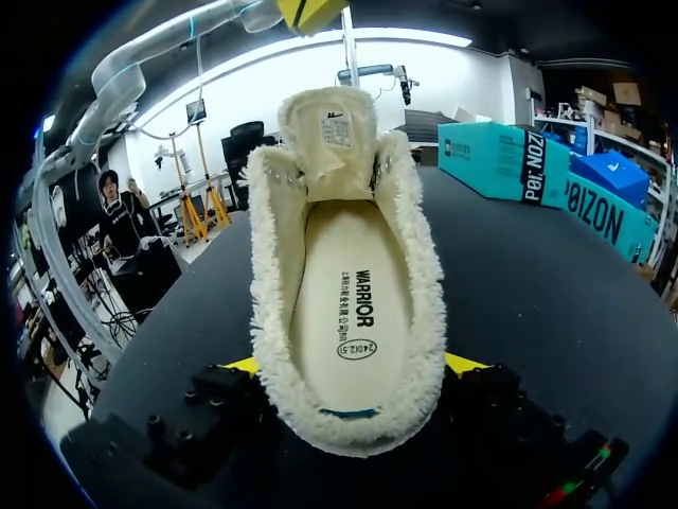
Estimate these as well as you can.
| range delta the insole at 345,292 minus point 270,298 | 1.8 inches |
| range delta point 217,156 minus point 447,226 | 89.0 inches |
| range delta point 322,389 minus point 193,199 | -95.8 inches |
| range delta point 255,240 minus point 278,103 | -85.2 inches |
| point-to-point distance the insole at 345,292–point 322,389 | 2.4 inches |
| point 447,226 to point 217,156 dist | 137.2 inches |
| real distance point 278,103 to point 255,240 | 128.4 inches |
